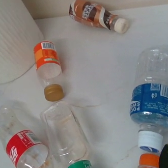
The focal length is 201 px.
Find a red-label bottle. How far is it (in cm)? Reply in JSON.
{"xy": [26, 155], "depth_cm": 32.8}
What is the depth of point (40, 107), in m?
0.456
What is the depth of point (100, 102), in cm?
38.6
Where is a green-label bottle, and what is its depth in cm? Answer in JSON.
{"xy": [70, 146], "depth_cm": 31.2}
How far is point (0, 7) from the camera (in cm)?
44.2
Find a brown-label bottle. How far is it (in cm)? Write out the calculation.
Position in the image: (96, 14)
Edge pixels: (95, 26), (103, 7)
Apparent span = √((103 − 95)² + (26 − 7)²) = 21 px
Real span ≈ 4.8 cm
Distance from the camera = focal length × real span / apparent span = 201 × 4.8 / 21 = 45.9 cm
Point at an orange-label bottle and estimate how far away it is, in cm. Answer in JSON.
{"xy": [46, 60], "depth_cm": 45.1}
